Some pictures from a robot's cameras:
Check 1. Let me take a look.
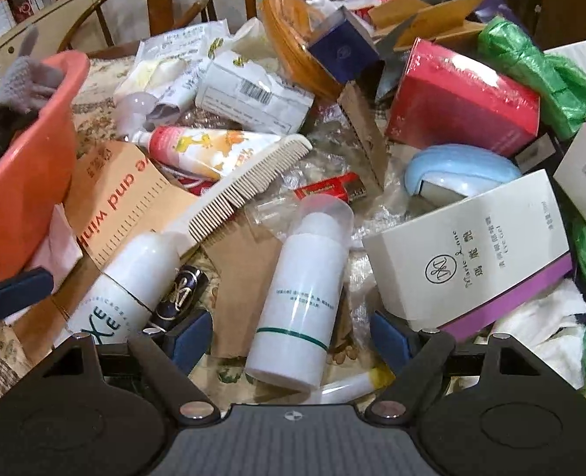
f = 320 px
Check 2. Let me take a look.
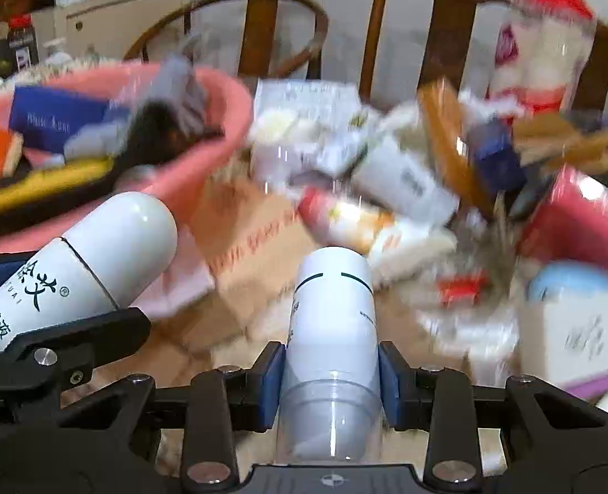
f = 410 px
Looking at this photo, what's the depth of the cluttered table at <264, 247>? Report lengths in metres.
Approximately 0.309 metres.
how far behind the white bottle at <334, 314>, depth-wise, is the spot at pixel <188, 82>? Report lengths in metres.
Approximately 0.179 metres.
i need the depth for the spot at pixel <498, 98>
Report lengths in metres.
Approximately 0.477 metres.
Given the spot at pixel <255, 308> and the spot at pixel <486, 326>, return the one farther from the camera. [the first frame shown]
The spot at pixel <255, 308>.
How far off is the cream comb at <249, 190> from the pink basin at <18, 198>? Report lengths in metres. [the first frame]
Approximately 0.159 metres.
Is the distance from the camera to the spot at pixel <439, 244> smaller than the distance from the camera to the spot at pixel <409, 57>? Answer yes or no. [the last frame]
Yes.
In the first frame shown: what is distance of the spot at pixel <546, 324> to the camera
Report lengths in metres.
Approximately 0.117 metres.
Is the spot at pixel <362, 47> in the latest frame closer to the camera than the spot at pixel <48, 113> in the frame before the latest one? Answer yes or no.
No.
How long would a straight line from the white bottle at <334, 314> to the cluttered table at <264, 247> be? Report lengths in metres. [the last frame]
Approximately 0.185 metres.
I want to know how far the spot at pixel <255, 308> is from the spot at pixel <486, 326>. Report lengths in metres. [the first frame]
Approximately 0.125 metres.
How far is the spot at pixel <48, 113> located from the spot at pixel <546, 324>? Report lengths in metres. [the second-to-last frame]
Approximately 0.299 metres.
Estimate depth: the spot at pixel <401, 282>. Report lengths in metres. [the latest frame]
Approximately 0.292 metres.
